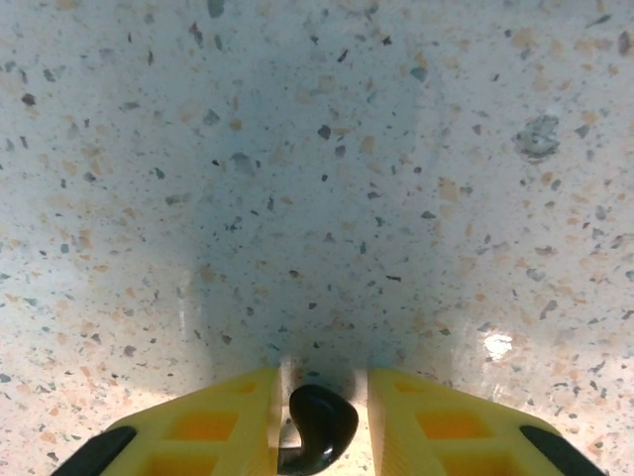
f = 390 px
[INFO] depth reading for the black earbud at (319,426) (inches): 3.3
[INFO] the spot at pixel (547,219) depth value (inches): 3.0
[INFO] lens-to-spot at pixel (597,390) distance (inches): 3.5
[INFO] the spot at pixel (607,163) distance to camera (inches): 2.9
